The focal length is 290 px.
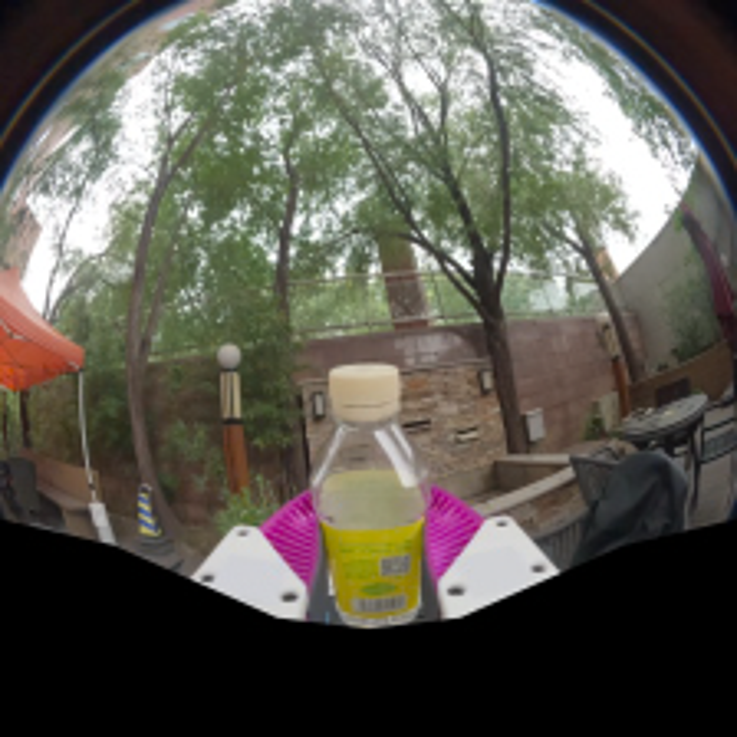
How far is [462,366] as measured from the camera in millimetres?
3698

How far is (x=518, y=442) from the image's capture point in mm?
3437

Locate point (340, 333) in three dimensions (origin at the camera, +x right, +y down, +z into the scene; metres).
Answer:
(-0.375, -0.415, 3.592)

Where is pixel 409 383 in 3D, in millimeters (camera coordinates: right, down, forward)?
(489, 204, 3563)

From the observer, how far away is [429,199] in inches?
139.51

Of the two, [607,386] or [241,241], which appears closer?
[241,241]

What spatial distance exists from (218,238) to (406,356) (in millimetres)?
2836

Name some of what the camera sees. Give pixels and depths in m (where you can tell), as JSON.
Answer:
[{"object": "black grill", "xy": [643, 478]}, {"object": "trees", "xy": [396, 149], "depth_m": 3.193}, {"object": "orange-red canopy", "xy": [31, 340]}, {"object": "wall", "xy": [412, 389], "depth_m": 3.544}, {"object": "clear bottle", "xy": [370, 501]}]

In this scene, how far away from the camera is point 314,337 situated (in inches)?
139.21

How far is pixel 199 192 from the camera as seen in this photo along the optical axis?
283.1 cm

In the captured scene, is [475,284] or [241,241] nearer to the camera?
[241,241]

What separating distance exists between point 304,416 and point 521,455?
2.781 metres

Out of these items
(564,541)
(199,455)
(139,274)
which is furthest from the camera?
(139,274)

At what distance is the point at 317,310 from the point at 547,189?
4358 mm

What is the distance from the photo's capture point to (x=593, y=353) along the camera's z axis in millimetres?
4030

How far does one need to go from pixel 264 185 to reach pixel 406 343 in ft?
9.327

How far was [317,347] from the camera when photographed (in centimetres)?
352.4

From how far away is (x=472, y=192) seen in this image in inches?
135.32
